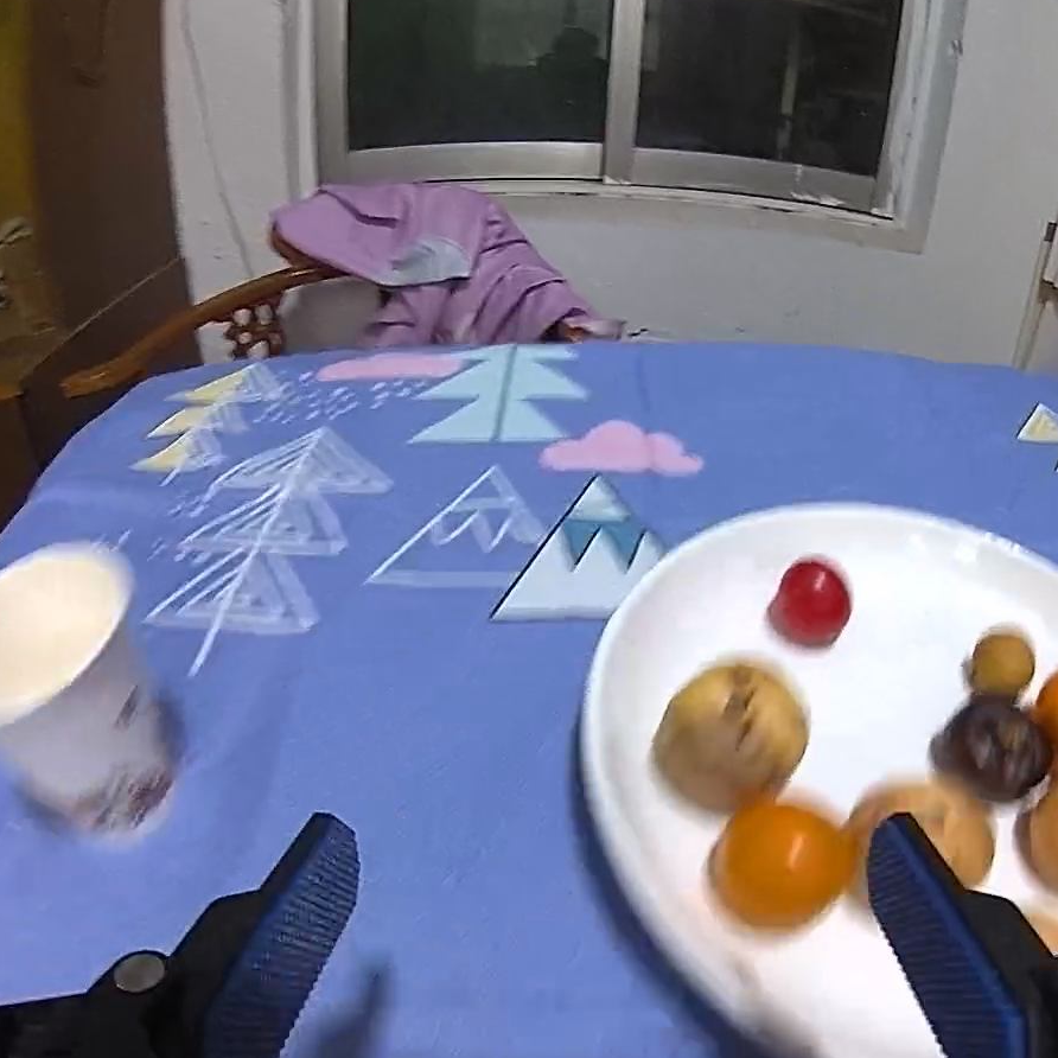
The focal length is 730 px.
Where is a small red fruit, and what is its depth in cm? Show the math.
Position in the image: (813, 599)
Edge pixels: (791, 644), (833, 564)
Span in pixels = sqrt((833 - 791)^2 + (644 - 564)^2) = 90 px
Actual span: about 3.5 cm
Depth = focal length * actual span / span in pixels = 730 * 3.5 / 90 = 28.4 cm
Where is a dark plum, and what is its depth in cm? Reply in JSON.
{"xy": [993, 750], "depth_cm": 22.6}
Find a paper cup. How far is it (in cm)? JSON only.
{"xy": [53, 694], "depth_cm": 15.4}
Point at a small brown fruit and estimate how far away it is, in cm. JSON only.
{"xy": [999, 661], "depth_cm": 25.9}
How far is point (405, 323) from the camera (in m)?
0.93
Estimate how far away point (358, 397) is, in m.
0.43
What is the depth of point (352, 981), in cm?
18.5
